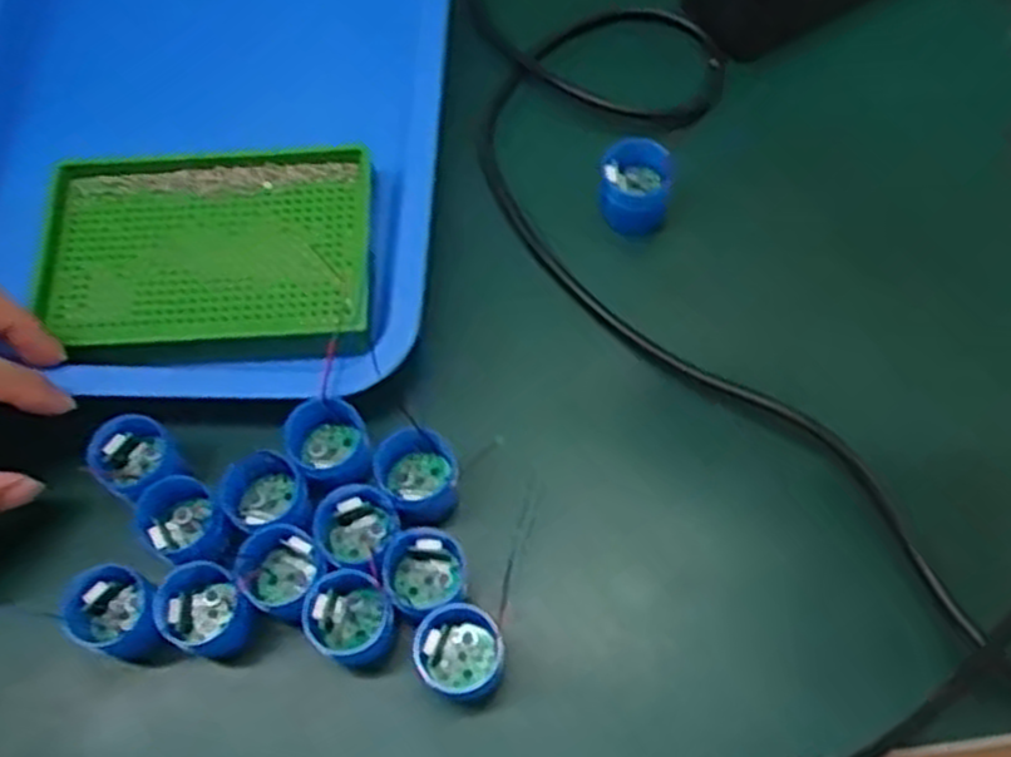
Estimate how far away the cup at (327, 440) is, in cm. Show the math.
Endpoints: (327, 398), (327, 492)
True size ≈ 3.6 cm
Size in pixels = 492 - 398 = 94 px
Focal length ≈ 1000 px
Depth = focal length · true size / size in pixels = 1000 · 3.6 / 94 = 38.3 cm
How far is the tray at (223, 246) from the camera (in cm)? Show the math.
Endpoints: (38, 263), (369, 244)
True size ≈ 13.7 cm
Size in pixels = √((369 - 38)² + (263 - 244)²) = 332 px
Depth = focal length · true size / size in pixels = 1000 · 13.7 / 332 = 41.3 cm
